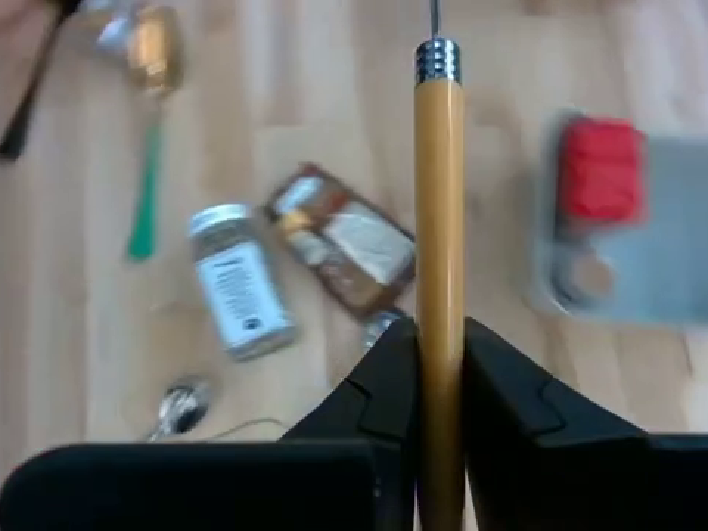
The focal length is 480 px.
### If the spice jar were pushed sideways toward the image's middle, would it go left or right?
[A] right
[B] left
[A] right

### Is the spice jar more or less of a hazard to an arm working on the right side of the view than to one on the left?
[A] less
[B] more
[A] less

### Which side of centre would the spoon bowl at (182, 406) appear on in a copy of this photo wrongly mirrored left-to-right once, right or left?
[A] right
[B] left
[A] right

